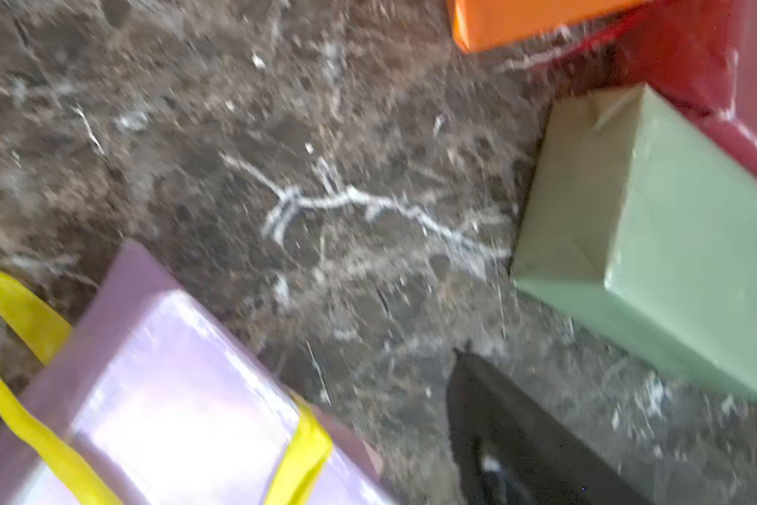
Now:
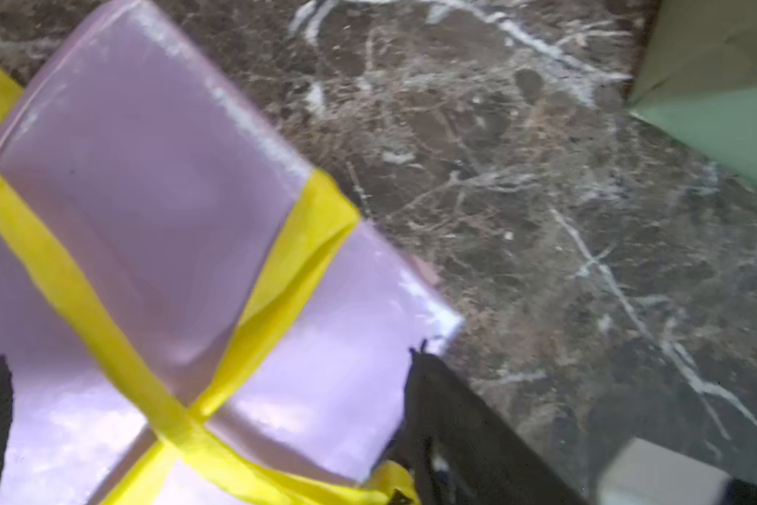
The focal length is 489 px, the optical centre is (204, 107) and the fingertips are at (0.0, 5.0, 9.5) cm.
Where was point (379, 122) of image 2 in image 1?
[331, 306]
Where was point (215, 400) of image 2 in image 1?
out of view
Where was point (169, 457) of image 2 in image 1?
out of view
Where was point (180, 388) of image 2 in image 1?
out of view
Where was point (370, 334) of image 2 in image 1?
out of view
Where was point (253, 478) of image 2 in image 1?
out of view
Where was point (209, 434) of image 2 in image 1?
out of view
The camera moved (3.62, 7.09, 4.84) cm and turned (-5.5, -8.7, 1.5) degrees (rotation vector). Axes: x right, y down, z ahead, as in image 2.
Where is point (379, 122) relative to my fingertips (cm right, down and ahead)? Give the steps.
In image 1: (331, 306)
Lens distortion: small, but non-square pixels can throw off triangulation
Estimated depth ~ 22.5 cm
Right of the camera = (x - centre x) * depth / focal length = (379 - 204) * 22.5 / 489 = 8.1 cm
Down from the camera = (y - centre y) * depth / focal length = (122 - 107) * 22.5 / 489 = 0.7 cm
Offset = (right, down, depth) - fingertips = (8.1, 0.7, 22.5) - (0.0, 5.0, 9.5) = (8.1, -4.3, 13.0) cm
Between the fingers? no
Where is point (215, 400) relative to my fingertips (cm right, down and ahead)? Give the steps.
In image 1: out of view, so can't triangulate
Estimated depth ~ 12.1 cm
Right of the camera ~ 0.3 cm
Down from the camera ~ 6.8 cm
Offset = (right, down, depth) - fingertips = (0.3, 6.8, 12.1) - (0.0, 5.0, 9.5) = (0.3, 1.8, 2.6) cm
Between the fingers? no
